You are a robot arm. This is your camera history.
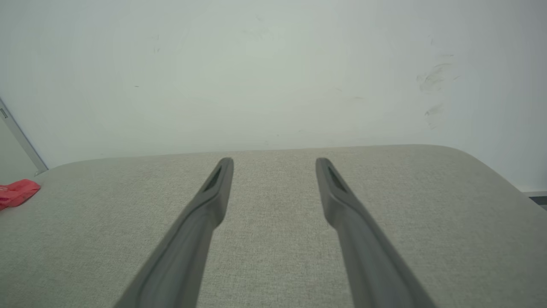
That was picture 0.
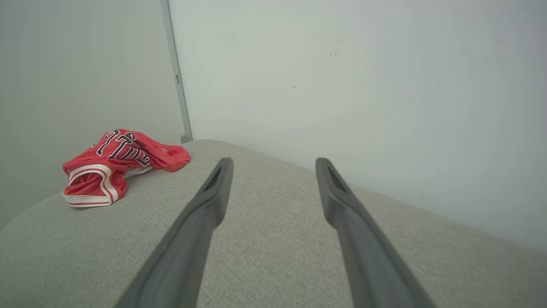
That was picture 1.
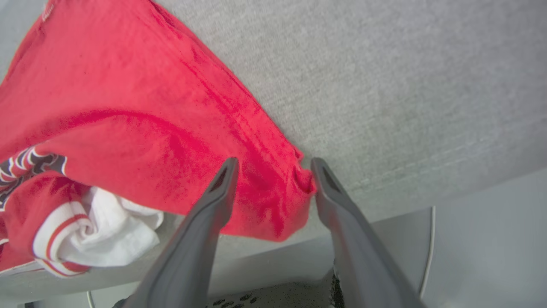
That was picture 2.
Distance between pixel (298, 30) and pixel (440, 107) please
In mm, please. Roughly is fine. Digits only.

89

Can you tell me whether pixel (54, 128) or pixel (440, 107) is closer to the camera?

pixel (440, 107)

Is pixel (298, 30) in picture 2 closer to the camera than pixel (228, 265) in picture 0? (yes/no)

Yes

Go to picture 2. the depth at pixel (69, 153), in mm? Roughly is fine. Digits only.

147

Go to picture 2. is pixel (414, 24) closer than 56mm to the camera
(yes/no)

No

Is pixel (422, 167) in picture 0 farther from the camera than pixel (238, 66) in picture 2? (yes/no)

Yes

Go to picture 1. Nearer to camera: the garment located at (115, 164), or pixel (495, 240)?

pixel (495, 240)

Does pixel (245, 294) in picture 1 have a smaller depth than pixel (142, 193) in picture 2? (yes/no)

No

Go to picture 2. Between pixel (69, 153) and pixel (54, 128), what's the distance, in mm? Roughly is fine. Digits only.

42

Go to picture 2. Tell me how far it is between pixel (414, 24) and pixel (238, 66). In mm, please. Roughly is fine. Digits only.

100

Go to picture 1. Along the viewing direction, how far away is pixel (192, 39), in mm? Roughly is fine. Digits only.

822

